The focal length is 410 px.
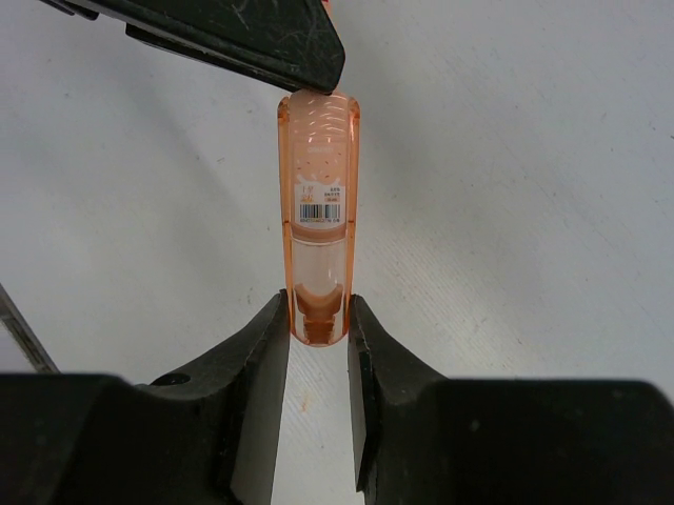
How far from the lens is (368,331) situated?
0.350 feet

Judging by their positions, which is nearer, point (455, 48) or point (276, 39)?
point (276, 39)

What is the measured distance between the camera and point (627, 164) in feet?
1.001

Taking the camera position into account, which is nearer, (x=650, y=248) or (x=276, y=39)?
(x=276, y=39)

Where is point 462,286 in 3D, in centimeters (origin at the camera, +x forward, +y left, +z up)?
(30.8, -9.4, -2.1)

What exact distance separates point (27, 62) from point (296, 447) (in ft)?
1.254

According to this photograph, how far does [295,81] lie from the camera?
11.5 centimetres

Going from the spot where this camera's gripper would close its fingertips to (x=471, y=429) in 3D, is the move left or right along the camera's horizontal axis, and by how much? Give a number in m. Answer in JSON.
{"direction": "right", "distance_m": 0.017}

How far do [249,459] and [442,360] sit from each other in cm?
25.3

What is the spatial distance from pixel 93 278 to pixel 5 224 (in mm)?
88

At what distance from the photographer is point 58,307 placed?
0.327 metres

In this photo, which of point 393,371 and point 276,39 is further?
point 276,39

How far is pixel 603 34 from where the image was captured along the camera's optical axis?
1.022 feet

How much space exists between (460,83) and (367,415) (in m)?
0.313

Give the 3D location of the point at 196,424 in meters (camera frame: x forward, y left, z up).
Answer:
(0.048, 0.016, -0.019)

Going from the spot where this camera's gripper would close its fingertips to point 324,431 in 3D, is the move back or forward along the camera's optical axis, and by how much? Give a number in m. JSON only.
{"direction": "forward", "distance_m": 0.159}

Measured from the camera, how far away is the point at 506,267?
1.006ft

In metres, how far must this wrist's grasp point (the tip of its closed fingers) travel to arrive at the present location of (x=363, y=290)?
0.165

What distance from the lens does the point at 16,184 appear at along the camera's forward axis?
335 mm

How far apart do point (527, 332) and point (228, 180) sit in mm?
255

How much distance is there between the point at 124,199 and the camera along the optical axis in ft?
1.076

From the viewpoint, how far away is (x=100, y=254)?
0.327m

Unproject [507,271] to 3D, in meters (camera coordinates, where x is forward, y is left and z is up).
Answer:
(0.307, -0.127, -0.010)

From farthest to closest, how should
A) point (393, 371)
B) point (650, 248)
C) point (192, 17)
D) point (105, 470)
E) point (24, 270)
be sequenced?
1. point (24, 270)
2. point (650, 248)
3. point (192, 17)
4. point (393, 371)
5. point (105, 470)

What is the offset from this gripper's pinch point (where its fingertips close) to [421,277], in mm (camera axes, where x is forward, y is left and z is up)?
(161, -70, 3)

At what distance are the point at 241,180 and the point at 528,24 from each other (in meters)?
0.253

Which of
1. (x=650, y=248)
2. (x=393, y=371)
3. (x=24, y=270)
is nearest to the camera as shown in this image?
(x=393, y=371)
